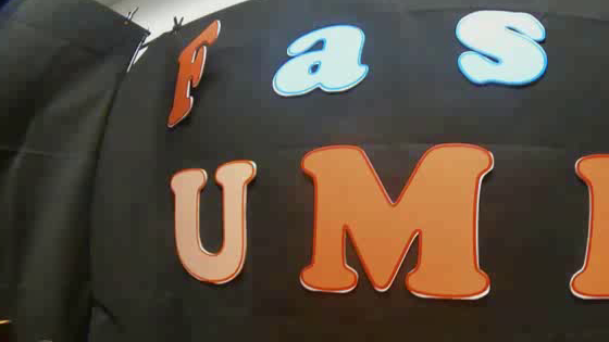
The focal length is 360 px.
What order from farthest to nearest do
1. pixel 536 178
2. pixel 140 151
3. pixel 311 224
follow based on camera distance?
pixel 140 151
pixel 311 224
pixel 536 178

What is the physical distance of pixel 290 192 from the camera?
2.290ft

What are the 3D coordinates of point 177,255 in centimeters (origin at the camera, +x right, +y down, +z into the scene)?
(-32.1, 20.9, 79.5)

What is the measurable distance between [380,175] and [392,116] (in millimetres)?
134

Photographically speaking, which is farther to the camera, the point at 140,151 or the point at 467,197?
the point at 140,151

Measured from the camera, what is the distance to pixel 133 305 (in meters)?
0.77

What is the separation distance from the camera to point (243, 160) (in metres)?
0.78

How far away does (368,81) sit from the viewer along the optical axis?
26.93 inches

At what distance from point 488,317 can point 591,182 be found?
1.155 feet

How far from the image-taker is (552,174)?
50.6 centimetres

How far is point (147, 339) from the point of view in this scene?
0.74 metres

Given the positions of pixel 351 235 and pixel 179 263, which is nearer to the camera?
pixel 351 235

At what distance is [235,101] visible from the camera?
81.5 centimetres

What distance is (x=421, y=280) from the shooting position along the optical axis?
0.56m

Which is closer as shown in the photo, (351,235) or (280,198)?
(351,235)

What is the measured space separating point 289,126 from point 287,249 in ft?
0.94

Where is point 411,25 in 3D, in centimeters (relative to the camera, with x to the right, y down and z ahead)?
(19.9, -37.7, 68.4)

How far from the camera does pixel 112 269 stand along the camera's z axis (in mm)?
788

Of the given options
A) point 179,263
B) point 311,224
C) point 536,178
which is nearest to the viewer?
point 536,178

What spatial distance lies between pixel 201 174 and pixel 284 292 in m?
0.37

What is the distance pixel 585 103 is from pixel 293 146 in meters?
0.60

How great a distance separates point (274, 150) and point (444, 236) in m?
0.40

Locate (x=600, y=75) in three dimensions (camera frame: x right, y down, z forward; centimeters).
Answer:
(56.4, -28.0, 50.4)
